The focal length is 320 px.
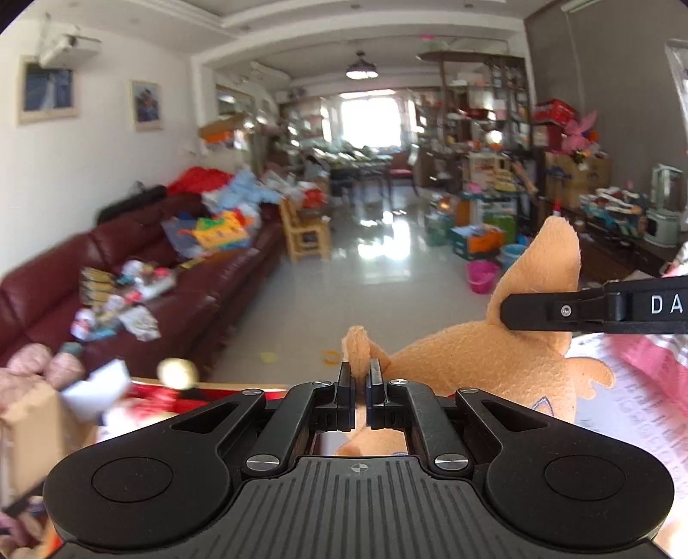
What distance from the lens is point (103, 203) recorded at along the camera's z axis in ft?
5.33

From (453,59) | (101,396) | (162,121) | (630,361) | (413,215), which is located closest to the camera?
(630,361)

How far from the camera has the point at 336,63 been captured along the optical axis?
4051 millimetres

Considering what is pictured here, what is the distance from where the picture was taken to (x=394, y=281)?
234.0 cm

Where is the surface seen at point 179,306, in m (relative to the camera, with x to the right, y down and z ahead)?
(-0.828, 0.064, 1.344)

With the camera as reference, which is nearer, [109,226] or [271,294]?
[109,226]

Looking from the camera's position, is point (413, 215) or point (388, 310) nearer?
point (388, 310)

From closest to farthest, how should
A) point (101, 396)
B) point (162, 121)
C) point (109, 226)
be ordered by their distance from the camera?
point (101, 396), point (109, 226), point (162, 121)

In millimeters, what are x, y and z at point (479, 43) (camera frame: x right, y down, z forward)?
(1458, -2979, 2779)

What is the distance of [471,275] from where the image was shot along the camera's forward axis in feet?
6.34

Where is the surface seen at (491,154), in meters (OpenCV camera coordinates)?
(1.318, -1.365, 2.775)

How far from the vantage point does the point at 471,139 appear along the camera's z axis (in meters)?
3.00

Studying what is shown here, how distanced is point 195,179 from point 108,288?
5.030ft

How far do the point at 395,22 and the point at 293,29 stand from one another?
106.7 centimetres

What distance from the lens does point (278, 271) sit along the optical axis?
2719 mm

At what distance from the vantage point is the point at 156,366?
1033 millimetres

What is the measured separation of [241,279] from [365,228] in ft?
6.83

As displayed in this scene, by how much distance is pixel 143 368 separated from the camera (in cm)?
96.9

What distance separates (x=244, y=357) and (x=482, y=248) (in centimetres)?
192.2

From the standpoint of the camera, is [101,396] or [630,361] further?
[101,396]

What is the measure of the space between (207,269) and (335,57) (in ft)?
12.66

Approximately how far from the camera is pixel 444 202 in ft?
9.84

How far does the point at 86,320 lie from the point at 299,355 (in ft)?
3.64
